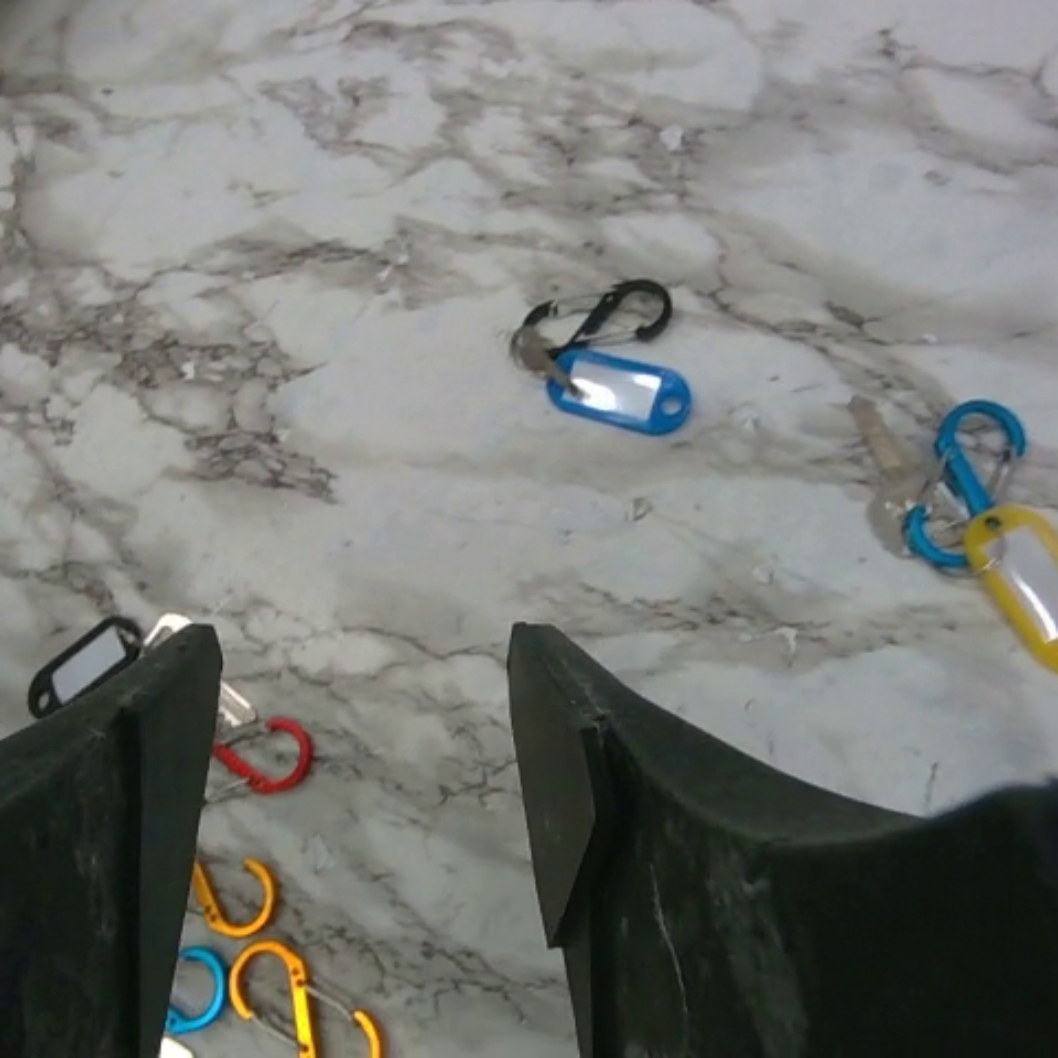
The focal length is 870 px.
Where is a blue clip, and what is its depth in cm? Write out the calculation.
Pixel: (959, 474)
Opposite edges: (953, 491), (1000, 405)
Apparent size = √((1000 − 953)² + (491 − 405)²) = 98 px
Actual size ≈ 2.9 cm
Distance = focal length × actual size / apparent size = 870 × 2.9 / 98 = 25.7 cm
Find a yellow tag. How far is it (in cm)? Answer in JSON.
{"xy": [1023, 560], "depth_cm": 23.6}
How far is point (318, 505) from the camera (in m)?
0.306
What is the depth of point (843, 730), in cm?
23.4
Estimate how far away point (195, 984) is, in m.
0.257
